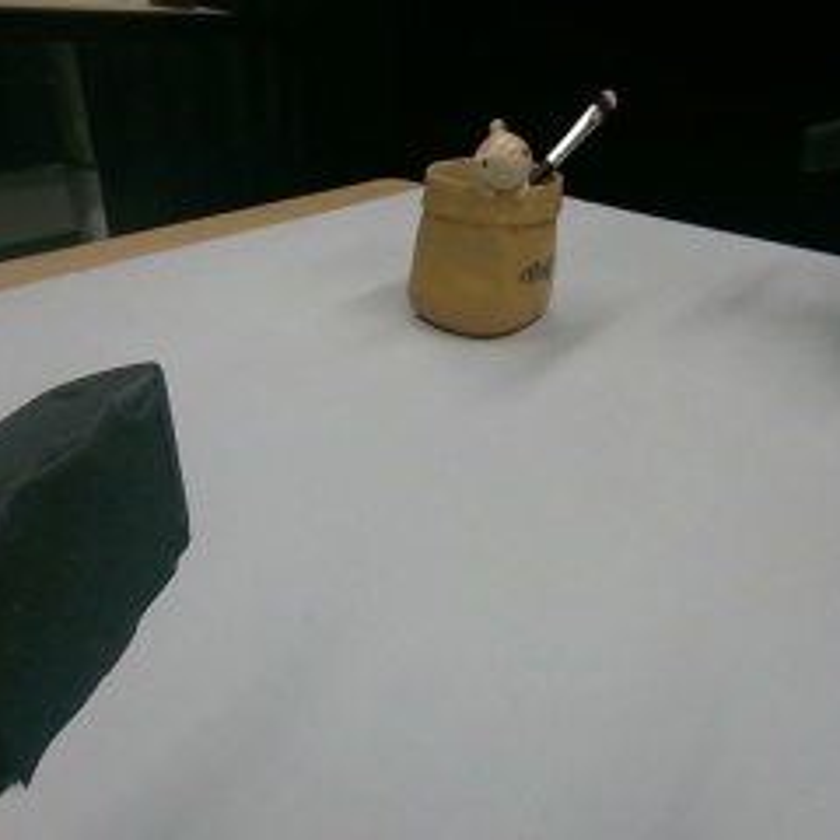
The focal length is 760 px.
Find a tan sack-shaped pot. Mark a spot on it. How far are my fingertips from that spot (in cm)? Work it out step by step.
Where the fingertips would meet: at (571, 433), depth ≈ 11.2 cm
Tan sack-shaped pot: at (484, 250), depth ≈ 38.6 cm
Forward = object depth − fingertip depth = 38.6 − 11.2 = 27.4 cm
Right of the fingertips ≈ -2.0 cm
Down from the fingertips ≈ -8.8 cm
Straight-line distance = √(forward² + right² + down²) = √(27.4² + (-2.0)² + (-8.8)²) = 28.8 cm
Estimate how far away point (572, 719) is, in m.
0.200
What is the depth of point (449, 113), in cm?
128.8
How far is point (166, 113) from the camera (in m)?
2.328
